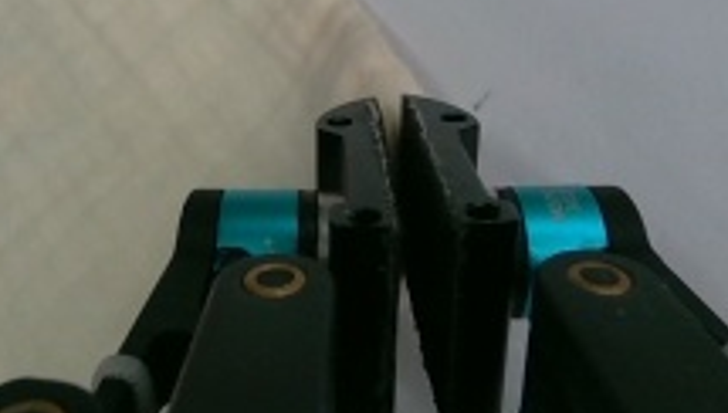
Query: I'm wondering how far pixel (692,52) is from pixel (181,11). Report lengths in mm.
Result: 90 millimetres
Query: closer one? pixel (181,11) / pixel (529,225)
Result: pixel (529,225)
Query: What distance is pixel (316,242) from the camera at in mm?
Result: 85 millimetres
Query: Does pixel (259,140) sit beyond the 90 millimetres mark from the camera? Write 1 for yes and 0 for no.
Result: 1
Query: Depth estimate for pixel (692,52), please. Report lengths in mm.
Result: 123 millimetres
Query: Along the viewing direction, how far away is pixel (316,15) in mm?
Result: 132 millimetres
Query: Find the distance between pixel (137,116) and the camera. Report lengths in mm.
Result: 130 millimetres
